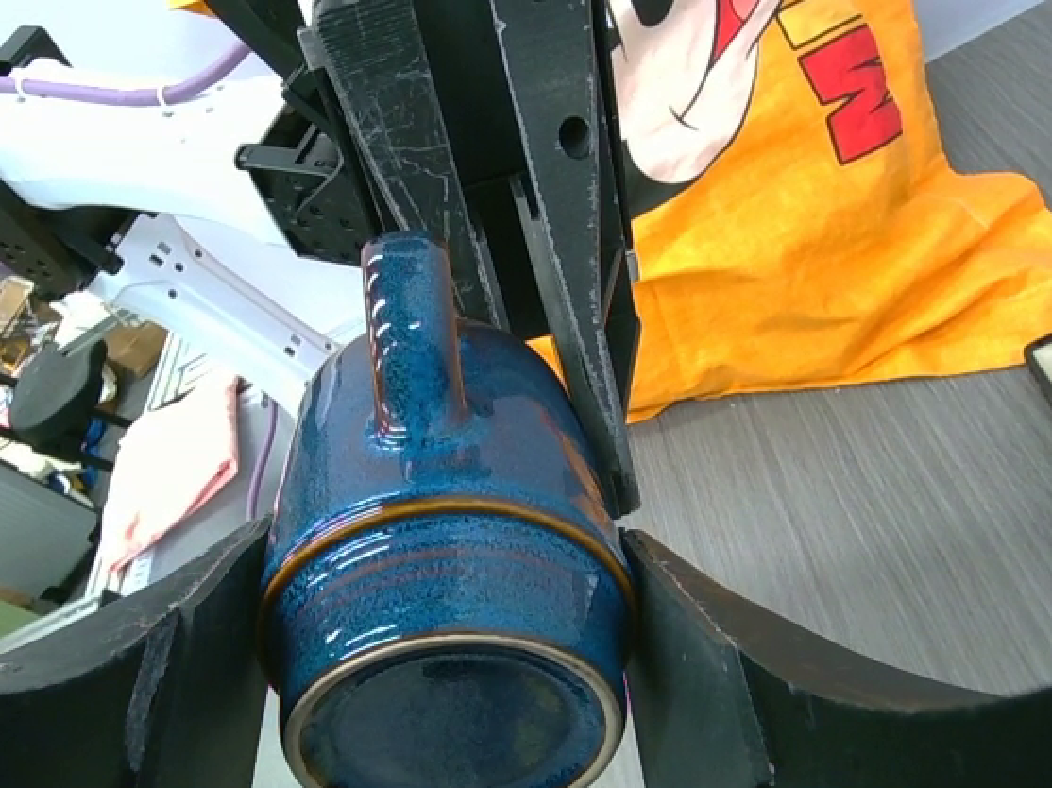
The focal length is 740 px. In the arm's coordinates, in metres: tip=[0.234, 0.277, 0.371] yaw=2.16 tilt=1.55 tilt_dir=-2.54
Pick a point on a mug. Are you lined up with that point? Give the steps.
Mug: pixel (446, 615)
Spot straight below the gripper: (453, 541)
Offset right in the image: about 0.019 m
Offset up in the image: about -0.034 m
Image right, in the arm's axes = (cos(yaw), sin(yaw)) = (cos(2.16), sin(2.16)) = (-0.556, 0.831)
Image up, in the arm's axes = (-sin(yaw), cos(yaw)) = (-0.831, -0.556)
Move = offset right * image right + offset up * image up = 0.019 * (-0.556, 0.831) + (-0.034) * (-0.831, -0.556) = (0.018, 0.035) m
Goal = tip + move = (0.234, 0.277) + (0.018, 0.035) = (0.252, 0.312) m
Distance to move = sqrt(0.018^2 + 0.035^2) = 0.039 m
Lined up (within 0.02 m)? 0.039 >= 0.02, so no
